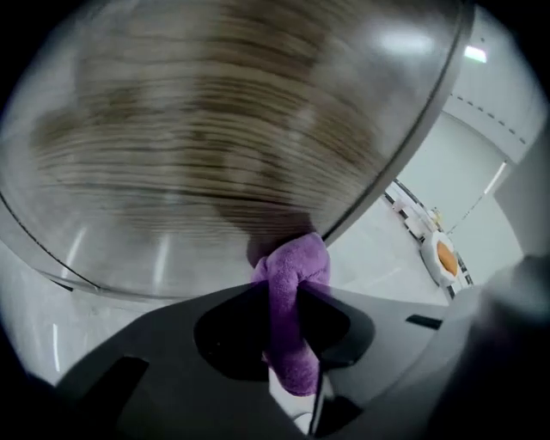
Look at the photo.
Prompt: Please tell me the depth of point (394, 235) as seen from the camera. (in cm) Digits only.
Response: 126.4

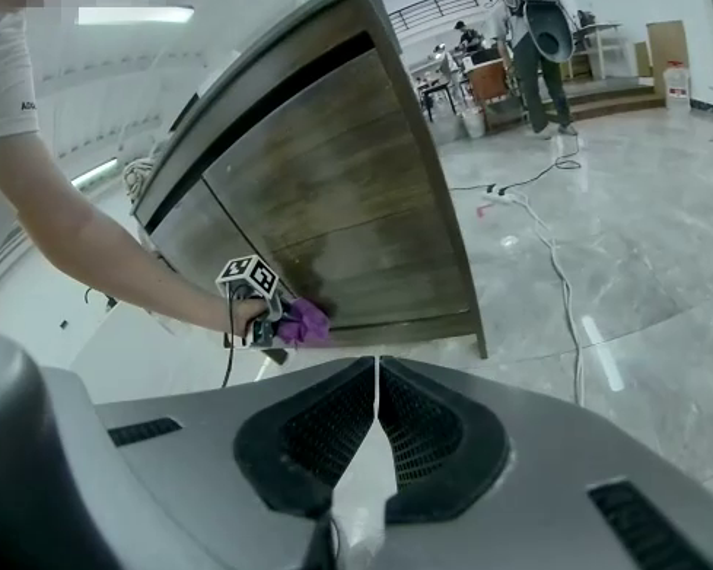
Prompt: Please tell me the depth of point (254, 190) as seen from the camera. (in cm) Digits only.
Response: 33.3

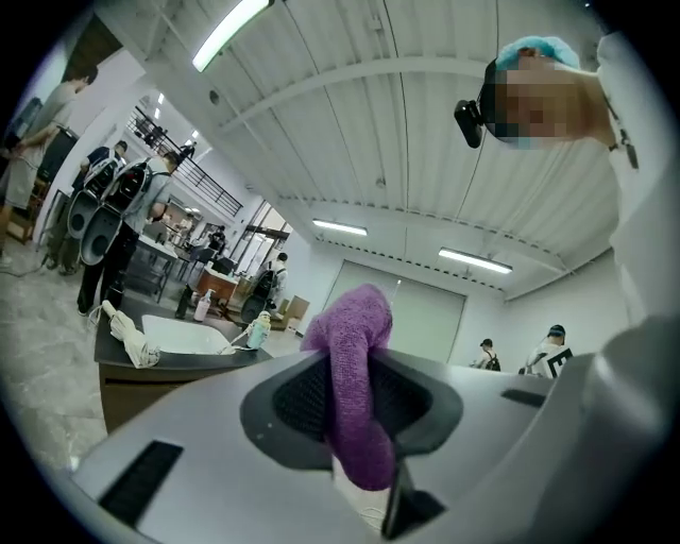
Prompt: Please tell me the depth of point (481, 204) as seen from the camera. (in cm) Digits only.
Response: 154.4

